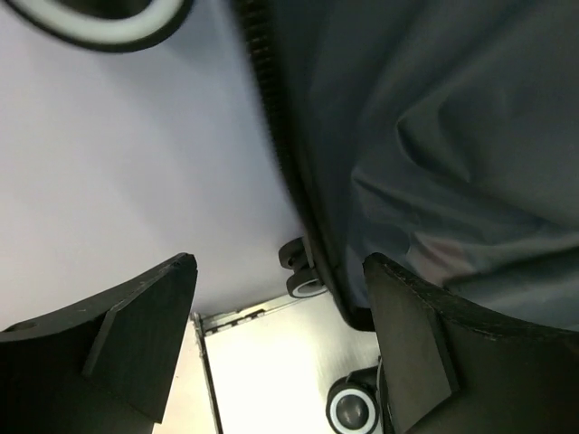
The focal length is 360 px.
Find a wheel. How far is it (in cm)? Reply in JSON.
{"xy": [353, 411], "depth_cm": 36.6}
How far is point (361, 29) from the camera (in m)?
0.173
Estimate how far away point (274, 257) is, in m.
0.382
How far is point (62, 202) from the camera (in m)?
0.222
